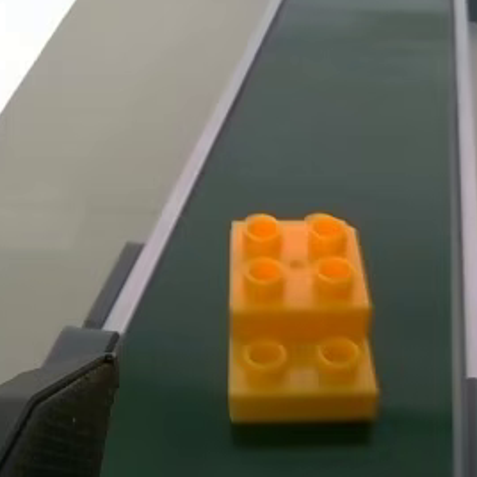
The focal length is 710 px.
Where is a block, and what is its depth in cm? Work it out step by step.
Location: (299, 360)
Endpoints: (230, 318), (371, 318)
Apparent size = 371 - 230 = 141 px
Actual size ≈ 3.0 cm
Distance = focal length × actual size / apparent size = 710 × 3.0 / 141 = 15.1 cm
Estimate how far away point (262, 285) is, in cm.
14.9
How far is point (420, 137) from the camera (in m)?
0.24
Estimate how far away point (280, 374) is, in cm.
15.0
